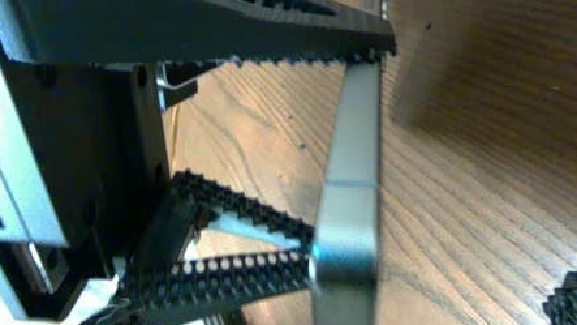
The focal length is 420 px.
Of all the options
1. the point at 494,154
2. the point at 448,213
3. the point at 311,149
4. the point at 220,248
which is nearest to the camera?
the point at 494,154

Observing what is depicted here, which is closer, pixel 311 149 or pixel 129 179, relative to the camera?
pixel 129 179

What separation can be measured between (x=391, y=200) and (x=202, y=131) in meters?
0.424

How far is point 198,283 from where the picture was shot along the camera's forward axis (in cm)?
13.8

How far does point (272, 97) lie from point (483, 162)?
230 millimetres

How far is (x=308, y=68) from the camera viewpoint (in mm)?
306

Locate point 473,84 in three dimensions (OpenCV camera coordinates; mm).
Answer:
(76, -32, 168)

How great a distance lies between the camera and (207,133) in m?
0.575

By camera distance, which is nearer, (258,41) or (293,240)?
(258,41)

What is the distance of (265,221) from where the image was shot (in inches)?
6.30

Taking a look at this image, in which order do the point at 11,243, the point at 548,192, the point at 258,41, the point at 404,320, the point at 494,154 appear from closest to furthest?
1. the point at 258,41
2. the point at 11,243
3. the point at 548,192
4. the point at 494,154
5. the point at 404,320

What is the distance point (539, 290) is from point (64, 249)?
0.155 metres

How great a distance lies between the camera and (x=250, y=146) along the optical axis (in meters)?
0.417

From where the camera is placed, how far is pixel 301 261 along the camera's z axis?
143 millimetres

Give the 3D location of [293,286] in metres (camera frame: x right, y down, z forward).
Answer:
(0.002, 0.040, 0.137)

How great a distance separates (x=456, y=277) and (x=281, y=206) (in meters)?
0.189

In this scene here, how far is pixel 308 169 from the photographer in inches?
11.97

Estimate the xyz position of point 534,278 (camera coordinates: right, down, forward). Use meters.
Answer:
(0.087, 0.041, 0.140)

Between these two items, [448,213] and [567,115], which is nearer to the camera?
[567,115]

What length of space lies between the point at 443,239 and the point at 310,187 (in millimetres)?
130

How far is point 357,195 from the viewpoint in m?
0.058

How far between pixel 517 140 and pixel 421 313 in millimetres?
94

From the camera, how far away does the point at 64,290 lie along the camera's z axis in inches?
5.32
